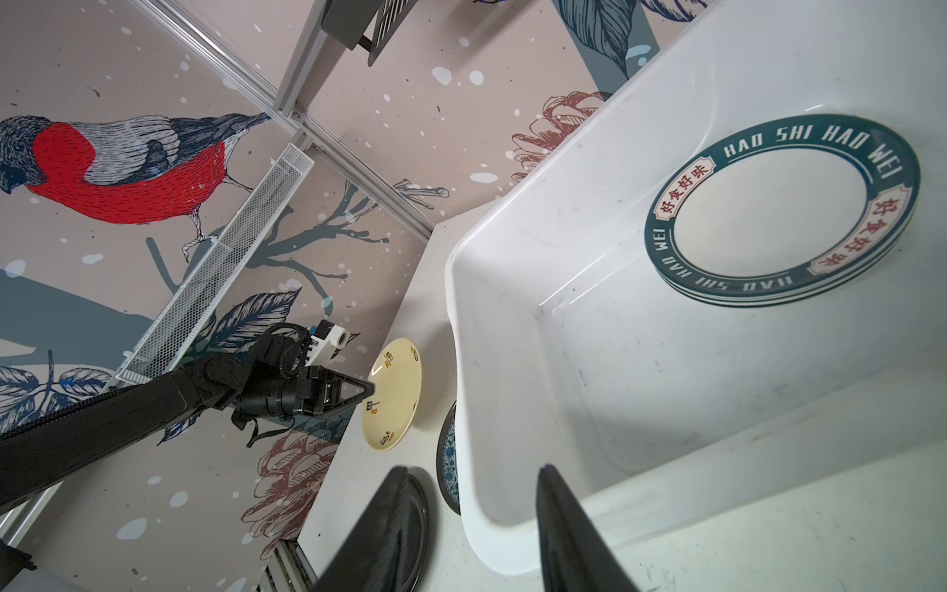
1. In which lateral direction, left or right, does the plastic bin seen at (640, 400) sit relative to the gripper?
right
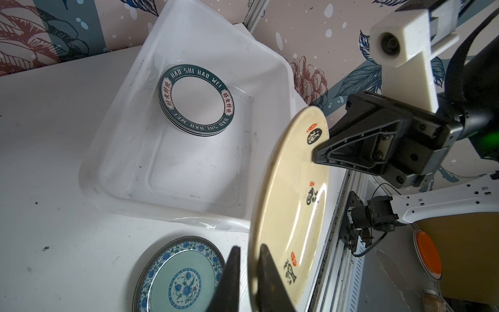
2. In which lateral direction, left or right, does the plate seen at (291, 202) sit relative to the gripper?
right
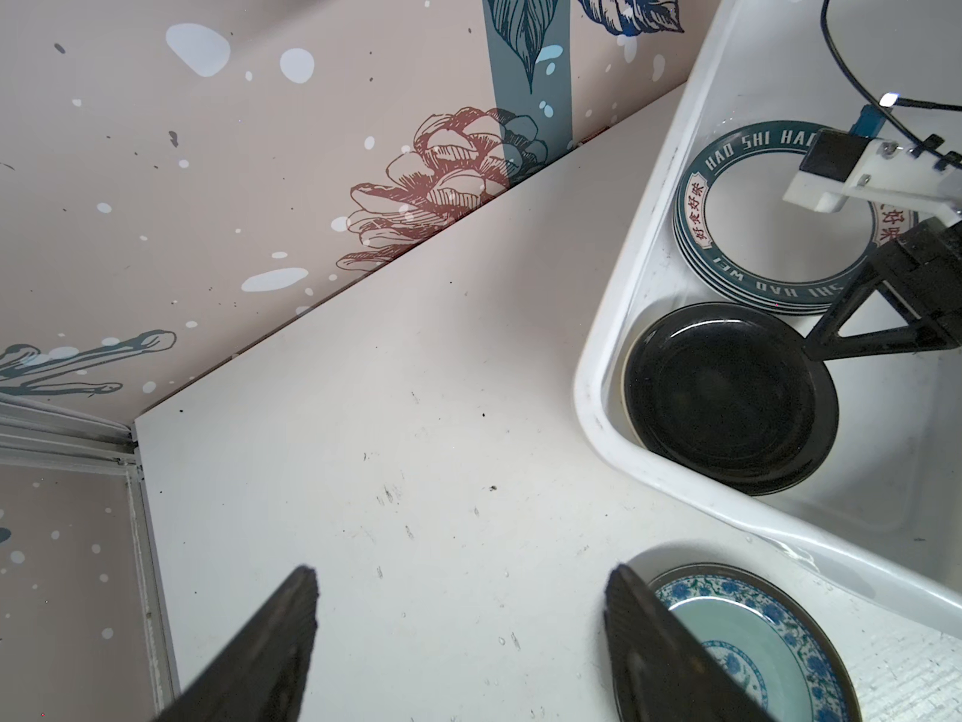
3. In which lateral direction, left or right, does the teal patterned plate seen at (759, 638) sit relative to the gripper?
right
